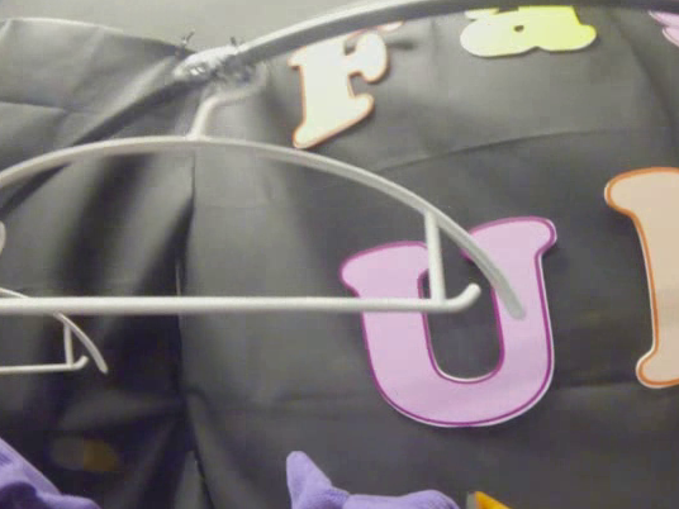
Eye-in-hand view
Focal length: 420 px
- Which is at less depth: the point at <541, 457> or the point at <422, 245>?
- The point at <541, 457>
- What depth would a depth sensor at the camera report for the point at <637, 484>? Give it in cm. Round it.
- 31 cm
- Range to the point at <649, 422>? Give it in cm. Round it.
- 33 cm
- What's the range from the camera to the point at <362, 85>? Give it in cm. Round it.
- 68 cm
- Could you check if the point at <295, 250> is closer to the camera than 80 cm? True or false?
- True
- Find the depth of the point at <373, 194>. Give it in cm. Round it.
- 60 cm
